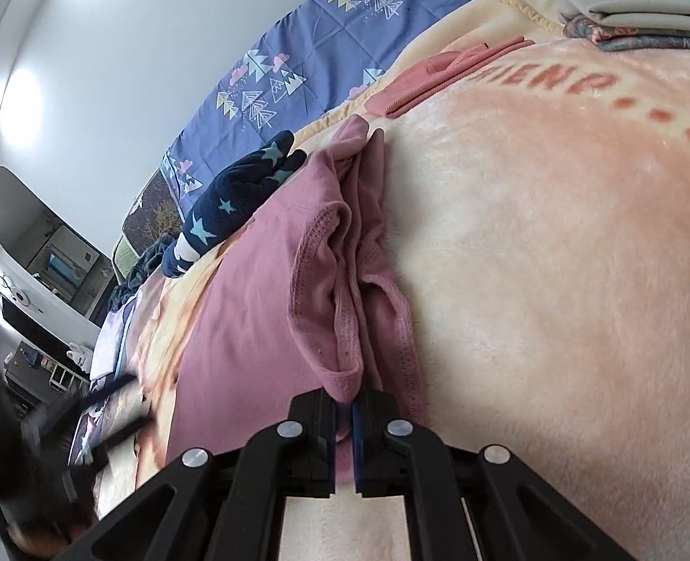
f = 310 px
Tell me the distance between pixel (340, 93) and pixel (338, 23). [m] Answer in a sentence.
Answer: It comes to 0.284 m.
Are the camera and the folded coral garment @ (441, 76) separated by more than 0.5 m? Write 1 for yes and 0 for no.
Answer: 0
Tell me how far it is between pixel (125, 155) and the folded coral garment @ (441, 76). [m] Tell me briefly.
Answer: About 1.639 m.
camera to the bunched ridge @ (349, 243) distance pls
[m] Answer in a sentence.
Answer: It's 0.161 m away.
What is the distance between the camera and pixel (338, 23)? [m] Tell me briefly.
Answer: About 0.795 m from the camera.
